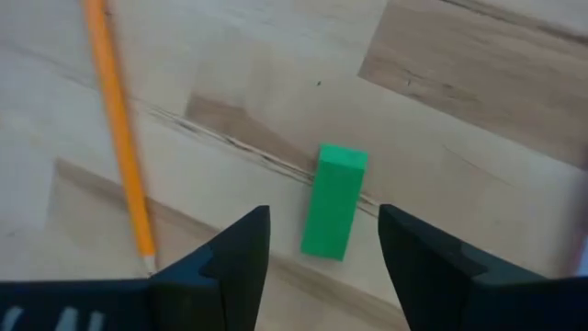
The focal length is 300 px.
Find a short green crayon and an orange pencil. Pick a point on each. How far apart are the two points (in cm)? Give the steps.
Short green crayon: at (333, 213), depth ~ 12.9 cm
Orange pencil: at (119, 129), depth ~ 13.4 cm
Difference in the image plane ~ 10.3 cm
Depth difference = 13.4 - 12.9 = 0.5 cm
Straight-line distance = sqrt(difference in the image plane**2 + depth difference**2) = sqrt(10.3**2 + 0.5**2) = 10.3 cm
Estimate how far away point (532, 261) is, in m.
0.13
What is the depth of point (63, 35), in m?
0.13
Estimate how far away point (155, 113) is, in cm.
13.2
